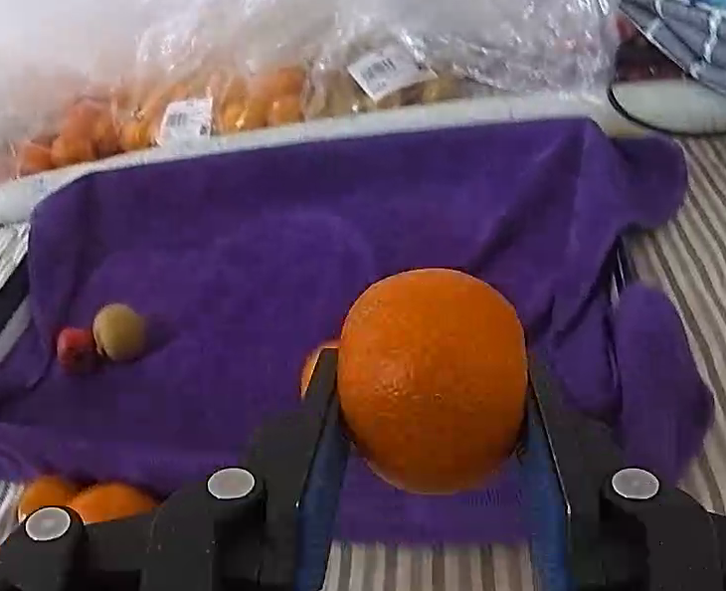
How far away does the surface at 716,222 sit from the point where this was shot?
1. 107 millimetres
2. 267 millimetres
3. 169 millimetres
2.
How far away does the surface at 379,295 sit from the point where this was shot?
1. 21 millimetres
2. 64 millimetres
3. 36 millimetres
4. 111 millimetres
4.
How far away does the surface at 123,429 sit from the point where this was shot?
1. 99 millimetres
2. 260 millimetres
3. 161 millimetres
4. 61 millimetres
2.
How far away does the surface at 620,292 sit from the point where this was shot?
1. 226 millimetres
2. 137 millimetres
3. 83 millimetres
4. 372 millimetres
1.
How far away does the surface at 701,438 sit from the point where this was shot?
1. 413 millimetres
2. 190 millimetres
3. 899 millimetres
2.
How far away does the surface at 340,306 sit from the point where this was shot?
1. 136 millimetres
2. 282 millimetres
2.
